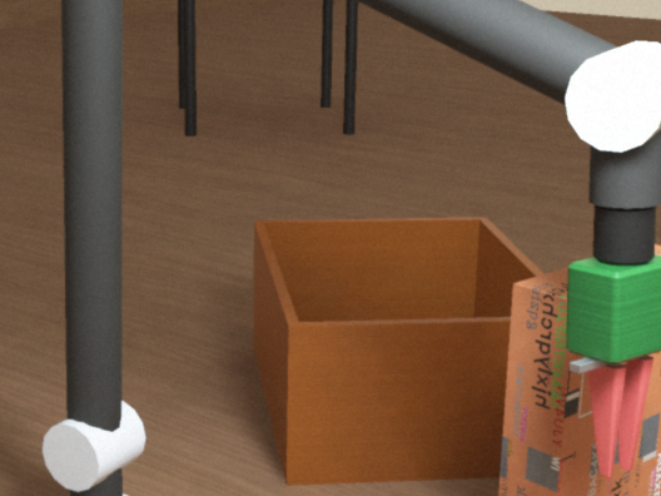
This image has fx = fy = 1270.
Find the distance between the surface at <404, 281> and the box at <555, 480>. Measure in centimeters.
about 68 cm
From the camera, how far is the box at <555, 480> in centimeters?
about 98 cm
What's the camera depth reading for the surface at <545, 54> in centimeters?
about 83 cm
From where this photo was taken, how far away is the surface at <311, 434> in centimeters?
about 126 cm
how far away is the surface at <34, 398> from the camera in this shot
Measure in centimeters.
about 147 cm
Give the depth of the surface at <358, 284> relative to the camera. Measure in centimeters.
about 164 cm
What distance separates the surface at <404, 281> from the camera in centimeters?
about 165 cm
